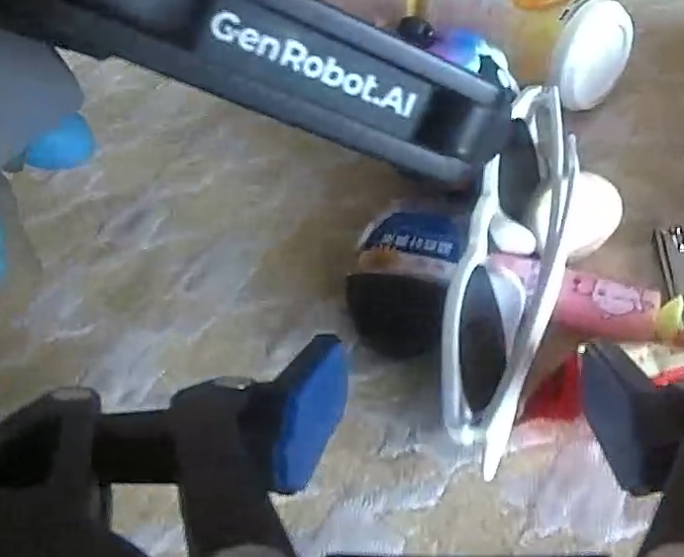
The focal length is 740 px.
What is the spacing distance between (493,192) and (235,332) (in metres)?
0.09

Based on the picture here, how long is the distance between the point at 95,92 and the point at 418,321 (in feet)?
0.66

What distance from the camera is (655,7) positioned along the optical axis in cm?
31.7

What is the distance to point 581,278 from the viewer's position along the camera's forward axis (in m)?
0.20

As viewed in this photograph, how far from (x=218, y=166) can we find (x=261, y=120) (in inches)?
1.16

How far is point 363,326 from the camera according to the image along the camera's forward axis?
0.21 meters

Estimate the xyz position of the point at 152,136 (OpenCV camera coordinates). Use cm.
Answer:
(-7.9, -5.6, 29.2)

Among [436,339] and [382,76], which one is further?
[436,339]

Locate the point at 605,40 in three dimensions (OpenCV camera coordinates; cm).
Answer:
(9.5, -8.6, 24.6)

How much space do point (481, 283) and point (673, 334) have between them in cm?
5.9

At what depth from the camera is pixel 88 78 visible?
12.86 inches

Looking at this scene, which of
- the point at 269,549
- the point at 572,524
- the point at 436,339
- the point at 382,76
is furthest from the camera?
the point at 436,339

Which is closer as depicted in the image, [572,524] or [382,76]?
[382,76]

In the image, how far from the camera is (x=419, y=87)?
0.12m

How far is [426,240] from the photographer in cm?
21.6

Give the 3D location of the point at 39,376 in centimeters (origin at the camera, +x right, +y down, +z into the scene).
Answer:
(-9.8, 3.3, 22.2)

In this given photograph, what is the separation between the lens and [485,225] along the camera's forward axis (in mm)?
196

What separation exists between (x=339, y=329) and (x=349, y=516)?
60mm

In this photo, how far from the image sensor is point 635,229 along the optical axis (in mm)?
232

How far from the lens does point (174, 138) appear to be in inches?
11.40

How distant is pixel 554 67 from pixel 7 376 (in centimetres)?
21.6

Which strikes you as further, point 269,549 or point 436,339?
point 436,339

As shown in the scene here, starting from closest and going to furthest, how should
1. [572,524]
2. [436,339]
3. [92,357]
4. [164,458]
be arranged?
[164,458]
[572,524]
[436,339]
[92,357]
